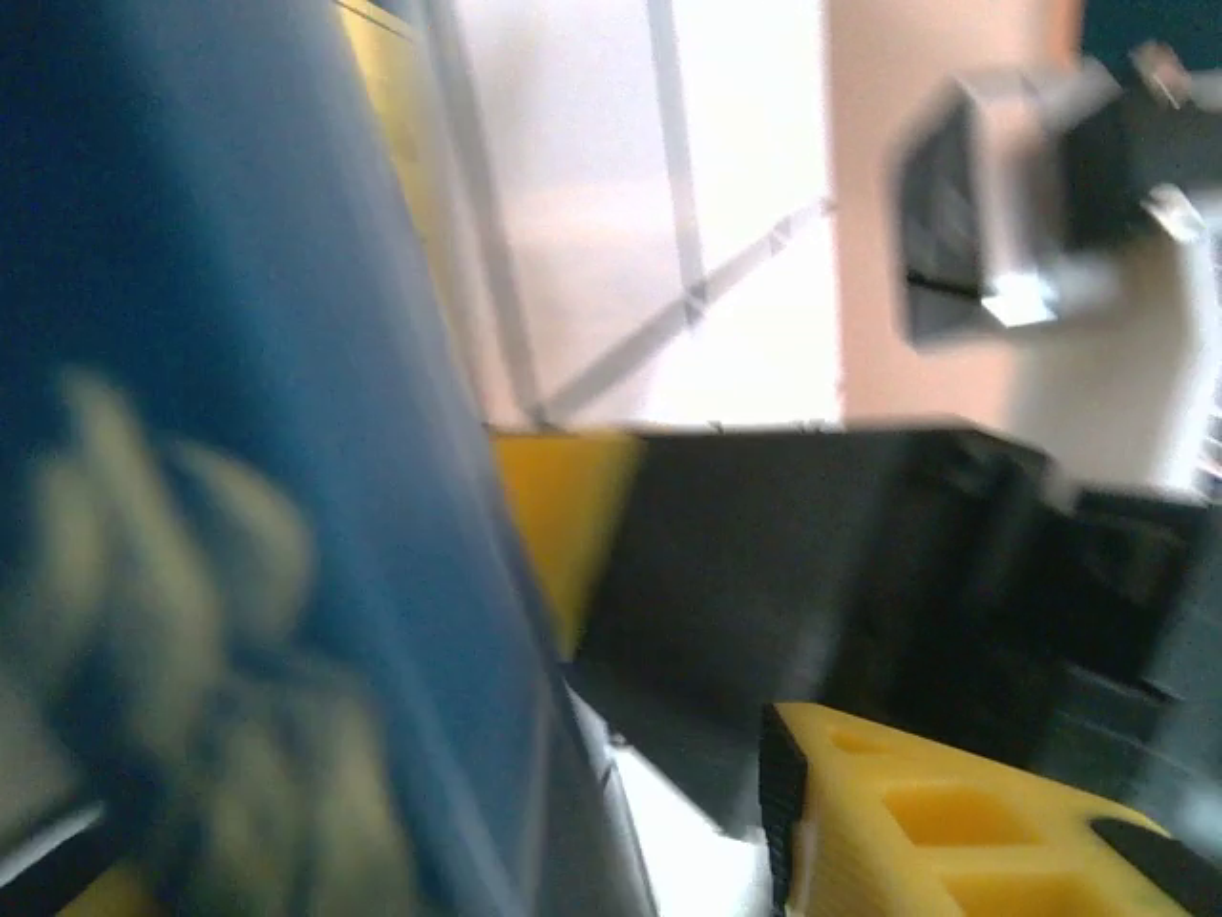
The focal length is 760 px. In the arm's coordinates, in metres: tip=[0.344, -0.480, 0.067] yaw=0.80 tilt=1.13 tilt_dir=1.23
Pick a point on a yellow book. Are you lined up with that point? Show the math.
Yellow book: at (564, 518)
Where the gripper would land if it went straight down: (595, 732)
Error right in the picture: about 0.005 m (measured parallel to the ground, though from here the point appears left of the landing spot)
Error up in the picture: about 0.026 m
Picture right, in the arm's axes = (cos(yaw), sin(yaw)) = (cos(0.80), sin(0.80)) = (0.697, 0.717)
Picture up, in the arm's axes = (-sin(yaw), cos(yaw)) = (-0.717, 0.697)
Move = error right * picture right + error up * picture up = 0.005 * (0.697, 0.717) + 0.026 * (-0.717, 0.697) = (-0.015, 0.022) m
Goal = tip + move = (0.344, -0.480) + (-0.015, 0.022) = (0.329, -0.458) m
Length of the move = sqrt((-0.015)^2 + 0.022^2) = 0.027 m
Lined up (within 0.02 m)? 0.027 >= 0.02, so no
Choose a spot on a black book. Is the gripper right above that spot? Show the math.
Black book: at (764, 595)
Where the gripper would land if it went straight down: (595, 732)
Error right in the picture: about 0.009 m
Error up in the picture: about 0.018 m
Picture right, in the arm's axes = (cos(yaw), sin(yaw)) = (cos(0.80), sin(0.80)) = (0.697, 0.717)
Picture up, in the arm's axes = (-sin(yaw), cos(yaw)) = (-0.717, 0.697)
Move = error right * picture right + error up * picture up = 0.009 * (0.697, 0.717) + 0.018 * (-0.717, 0.697) = (-0.007, 0.019) m
Goal = tip + move = (0.344, -0.480) + (-0.007, 0.019) = (0.337, -0.461) m
Length of the move = sqrt((-0.007)^2 + 0.019^2) = 0.02025 m
Lined up (within 0.02 m)? 0.02025 >= 0.02, so no
